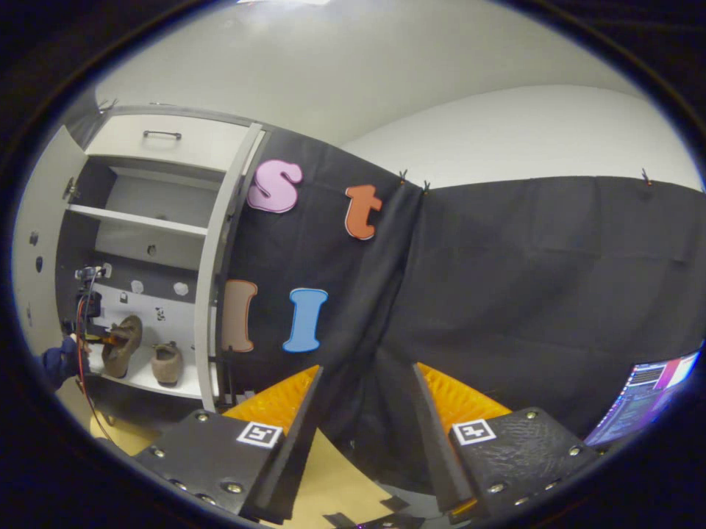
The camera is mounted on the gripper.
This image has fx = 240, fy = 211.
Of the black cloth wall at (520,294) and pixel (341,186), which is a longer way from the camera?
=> Pixel (341,186)
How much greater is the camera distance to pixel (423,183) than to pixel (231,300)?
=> Around 58.3 cm
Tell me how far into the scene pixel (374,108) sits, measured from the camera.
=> Around 173.9 cm
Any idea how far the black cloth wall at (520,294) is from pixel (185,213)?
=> Around 110.7 cm
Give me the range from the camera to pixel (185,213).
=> Around 62.5 cm
